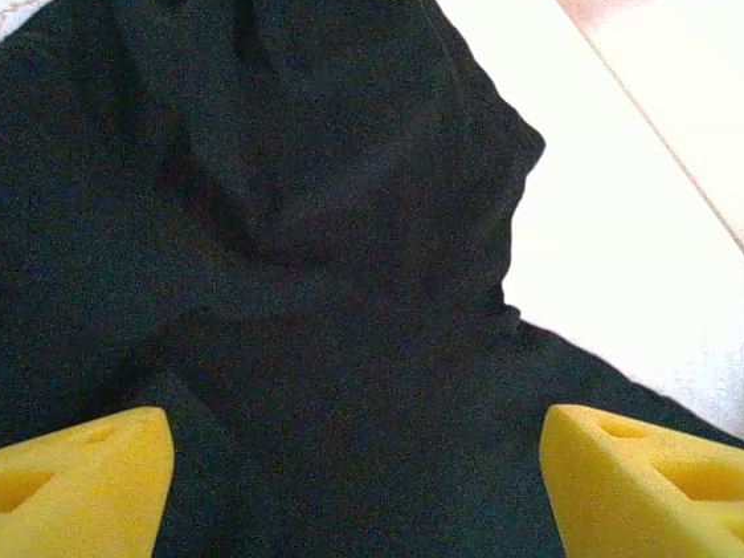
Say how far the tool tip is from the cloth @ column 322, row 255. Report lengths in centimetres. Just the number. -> 11.0
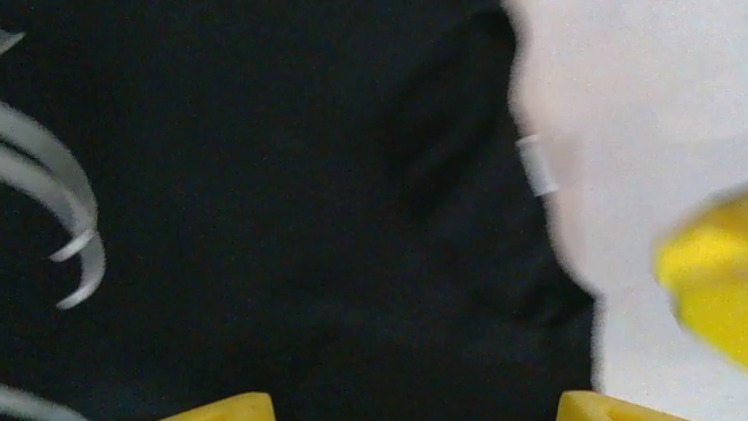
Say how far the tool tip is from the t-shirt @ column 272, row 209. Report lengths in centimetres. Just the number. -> 9.9
